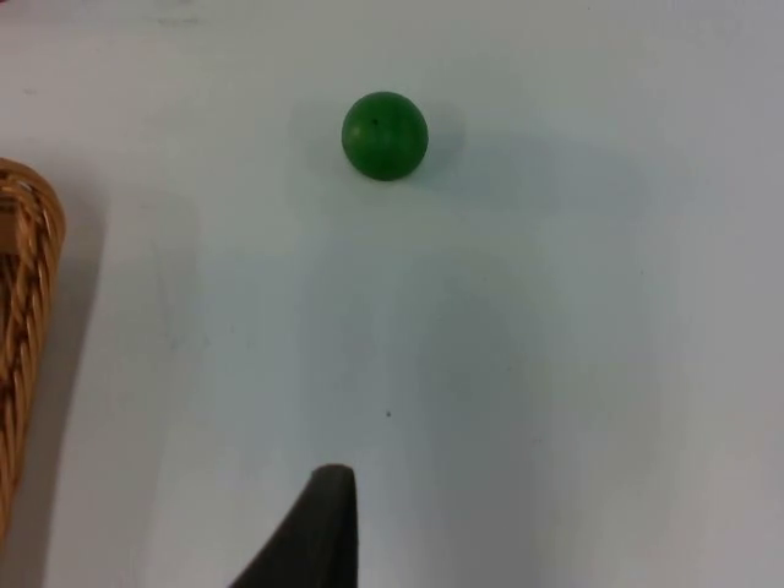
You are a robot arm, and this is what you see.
> I need the width of the green ball @ (385, 129). (in mm) Leave out the unit.
43
